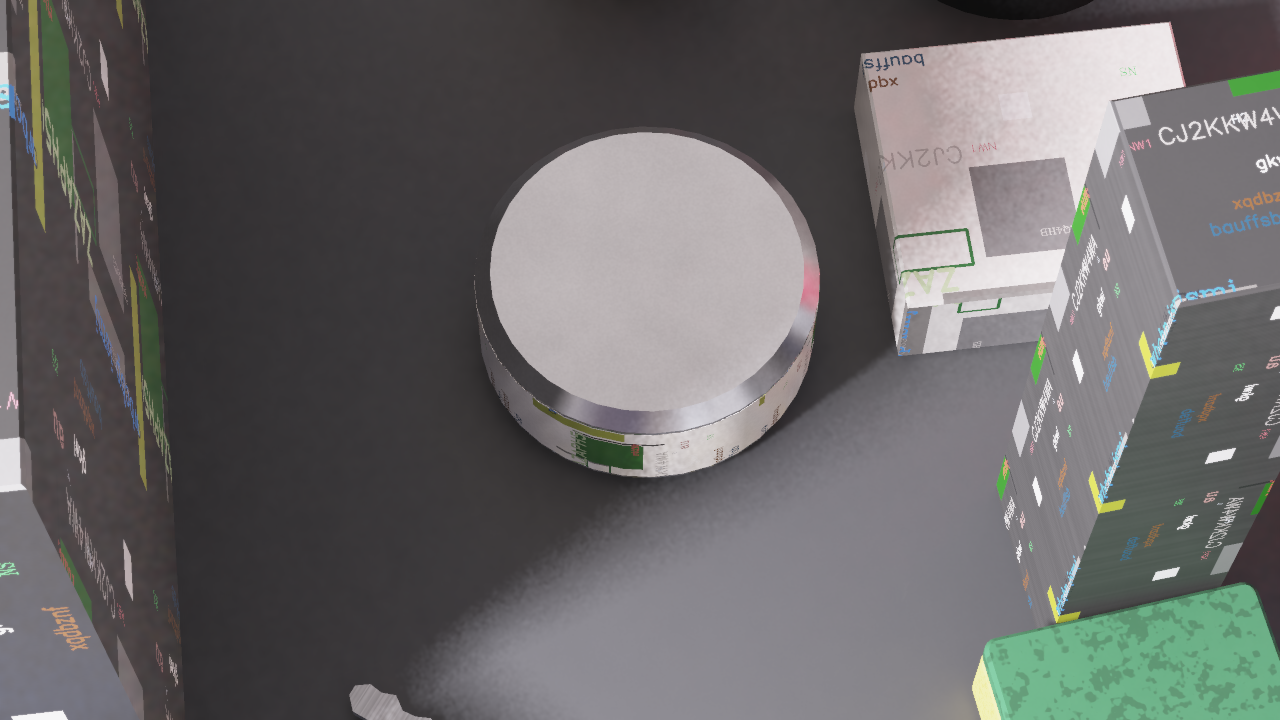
Report the depth value at the can @ (646, 301). Give it in cm. Round it. Don't use digits.
sixty-nine centimetres
100 centimetres: is the box @ (989, 170) farther than that from the camera?
no
I want to know how far point (745, 7) is from the camera. Give it in cm. Round it. Don't use digits.
seventy-seven centimetres
